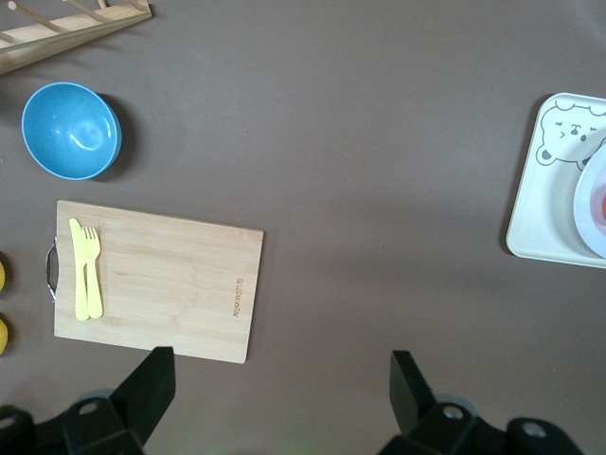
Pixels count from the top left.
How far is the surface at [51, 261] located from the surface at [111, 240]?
~11.4cm
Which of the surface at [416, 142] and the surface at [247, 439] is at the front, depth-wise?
the surface at [416, 142]
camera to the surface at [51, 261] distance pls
~60.7cm
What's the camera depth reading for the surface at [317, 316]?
~63.7cm
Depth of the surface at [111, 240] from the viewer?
~59.3cm
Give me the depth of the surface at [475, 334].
~65.0cm
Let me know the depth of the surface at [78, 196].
~58.8cm
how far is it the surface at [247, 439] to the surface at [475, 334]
~46.2cm
